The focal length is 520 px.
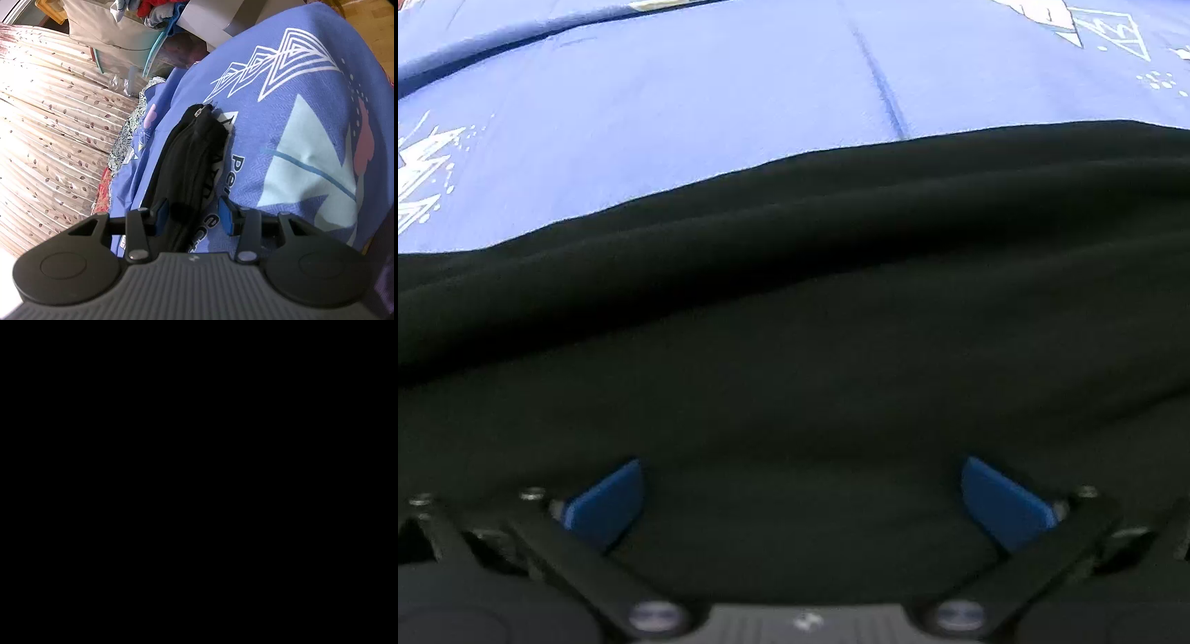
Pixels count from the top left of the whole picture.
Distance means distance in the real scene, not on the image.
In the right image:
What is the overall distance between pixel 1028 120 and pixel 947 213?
12.1 cm

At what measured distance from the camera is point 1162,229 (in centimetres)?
16.9

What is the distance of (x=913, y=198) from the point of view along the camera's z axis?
0.533ft

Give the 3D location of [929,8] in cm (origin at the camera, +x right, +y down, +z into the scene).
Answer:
(9.7, -23.0, 31.8)

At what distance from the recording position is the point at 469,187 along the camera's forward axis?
0.847 ft

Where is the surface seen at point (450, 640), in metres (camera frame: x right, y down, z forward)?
(-0.043, 0.039, 0.044)

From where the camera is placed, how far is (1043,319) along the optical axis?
14.7 centimetres

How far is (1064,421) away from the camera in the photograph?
132 mm

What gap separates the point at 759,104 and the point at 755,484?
20.9 centimetres

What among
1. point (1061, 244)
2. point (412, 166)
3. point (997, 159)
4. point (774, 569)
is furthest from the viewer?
point (412, 166)

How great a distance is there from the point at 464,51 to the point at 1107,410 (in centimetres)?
57.9

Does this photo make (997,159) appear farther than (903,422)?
Yes

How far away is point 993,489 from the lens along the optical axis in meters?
0.110

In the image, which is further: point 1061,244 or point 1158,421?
point 1061,244

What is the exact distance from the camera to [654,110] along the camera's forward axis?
0.276m

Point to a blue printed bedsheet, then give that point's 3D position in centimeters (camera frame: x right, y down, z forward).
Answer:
(670, 95), at (-7.4, -13.6, 28.4)

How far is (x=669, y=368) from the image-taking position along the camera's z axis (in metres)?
0.149

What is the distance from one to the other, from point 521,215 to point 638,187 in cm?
6.5
